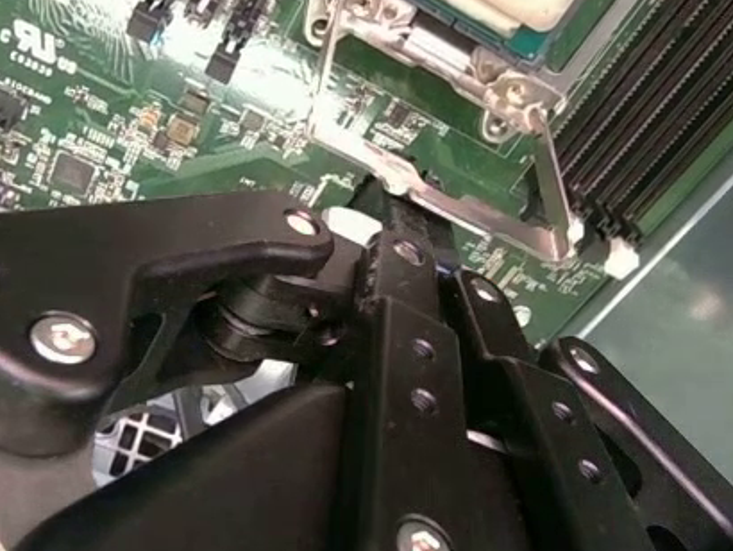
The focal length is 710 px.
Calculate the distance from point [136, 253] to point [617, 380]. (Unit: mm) 81 millimetres
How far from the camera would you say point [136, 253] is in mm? 86 millimetres
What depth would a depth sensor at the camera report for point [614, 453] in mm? 109 millimetres
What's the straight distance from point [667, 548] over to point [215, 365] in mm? 69 millimetres
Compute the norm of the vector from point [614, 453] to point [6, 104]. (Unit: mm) 176 millimetres
